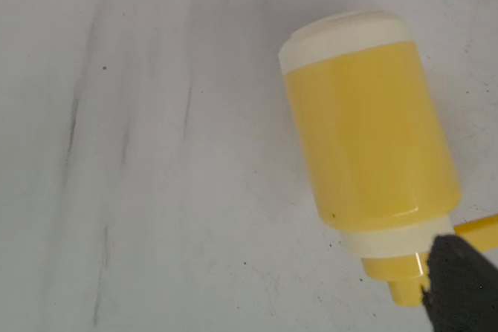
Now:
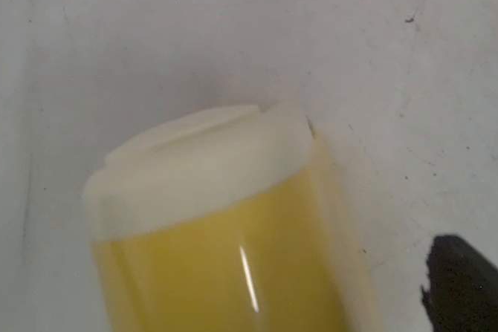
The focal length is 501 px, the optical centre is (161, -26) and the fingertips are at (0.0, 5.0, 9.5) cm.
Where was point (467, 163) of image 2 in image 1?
out of view
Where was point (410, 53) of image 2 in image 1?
[474, 10]
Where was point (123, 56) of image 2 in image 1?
[264, 3]
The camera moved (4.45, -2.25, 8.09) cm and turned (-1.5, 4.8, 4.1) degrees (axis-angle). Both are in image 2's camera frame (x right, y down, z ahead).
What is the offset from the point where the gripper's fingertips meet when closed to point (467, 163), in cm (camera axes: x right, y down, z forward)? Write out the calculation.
Match in image 1: out of view, so can't triangulate
Depth by eye ≈ 14.0 cm
Right of the camera ≈ 8.6 cm
Down from the camera ≈ 5.0 cm
Offset = (right, down, depth) - fingertips = (8.6, 5.0, 14.0) - (0.0, 5.0, 9.5) = (8.6, 0.0, 4.5) cm
Between the fingers? no
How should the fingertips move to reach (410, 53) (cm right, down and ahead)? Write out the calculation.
Match in image 1: (474, 10)
Lens distortion: small
Without the rotation = (474, 10) rotated by (1.5, -4.8, -4.1) degrees = (419, -24)
Parallax in y = -24 - 53 = -77 px
Pixels from centre = -24 - (-26) = 2 px
Depth = (focal length × move down - pixels from centre × move ahead) / parallax = (501 × (-2.25) - 2 × 8.09) / (-77) = (-1127.25 - 16.18) / (-77) = -1143.43 / (-77) = 14.8 cm
Right of the camera = (x - centre x) × depth / focal length = (410 - 161) × 14.8 / 501 = 7.4 cm
Down from the camera = (y - centre y) × depth / focal length = (53 - (-26)) × 14.8 / 501 = 2.3 cm
Offset = (right, down, depth) - fingertips = (7.4, 2.3, 14.8) - (0.0, 5.0, 9.5) = (7.4, -2.7, 5.3) cm
Between the fingers? no
